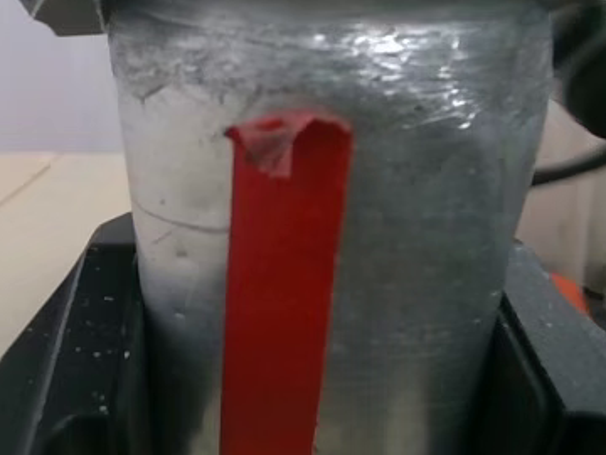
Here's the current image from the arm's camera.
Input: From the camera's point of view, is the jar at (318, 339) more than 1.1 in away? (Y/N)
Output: Y
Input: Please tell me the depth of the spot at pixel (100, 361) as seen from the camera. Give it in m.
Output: approx. 0.06 m
